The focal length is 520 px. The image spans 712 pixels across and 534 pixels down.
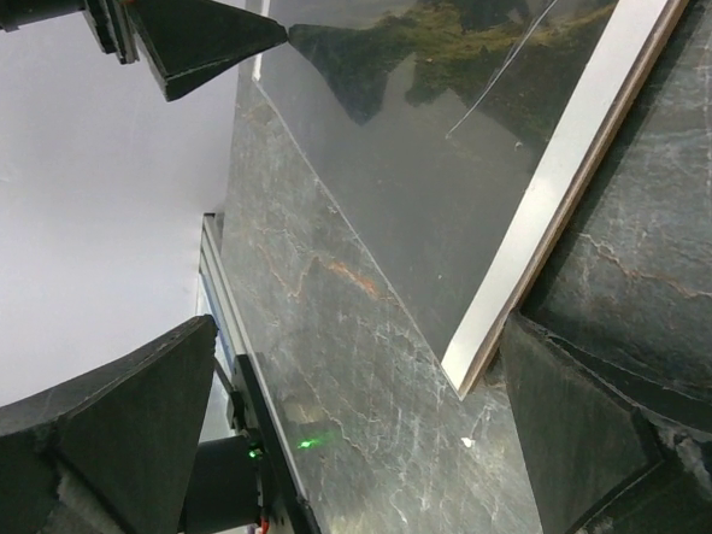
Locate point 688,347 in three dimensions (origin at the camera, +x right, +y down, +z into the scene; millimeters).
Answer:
(71, 17, 109)

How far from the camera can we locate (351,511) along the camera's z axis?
0.884ft

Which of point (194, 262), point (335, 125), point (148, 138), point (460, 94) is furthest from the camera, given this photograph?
point (194, 262)

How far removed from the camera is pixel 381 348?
0.232 m

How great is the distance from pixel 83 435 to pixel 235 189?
398 mm

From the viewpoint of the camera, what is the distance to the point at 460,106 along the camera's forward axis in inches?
6.74

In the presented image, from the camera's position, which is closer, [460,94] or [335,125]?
[460,94]

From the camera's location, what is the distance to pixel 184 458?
122 mm

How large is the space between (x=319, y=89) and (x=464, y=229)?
0.147m

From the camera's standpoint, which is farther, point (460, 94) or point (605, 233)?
point (460, 94)

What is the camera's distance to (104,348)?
25.55 inches

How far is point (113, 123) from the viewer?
502mm

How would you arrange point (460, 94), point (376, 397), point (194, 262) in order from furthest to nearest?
point (194, 262)
point (376, 397)
point (460, 94)

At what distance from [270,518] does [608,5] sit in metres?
0.358

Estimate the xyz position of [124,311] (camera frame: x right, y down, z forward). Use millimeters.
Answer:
(-279, 54, 630)

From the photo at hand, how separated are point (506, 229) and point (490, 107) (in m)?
0.038

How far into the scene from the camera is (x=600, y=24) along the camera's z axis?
0.121 metres

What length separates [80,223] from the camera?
547 millimetres

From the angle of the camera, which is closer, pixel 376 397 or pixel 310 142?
pixel 376 397

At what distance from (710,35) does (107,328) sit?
0.660m

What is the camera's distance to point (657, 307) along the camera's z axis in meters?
0.115

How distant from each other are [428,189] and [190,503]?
0.269 meters

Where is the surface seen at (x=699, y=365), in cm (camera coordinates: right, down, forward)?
(7.2, 2.1, 10.7)
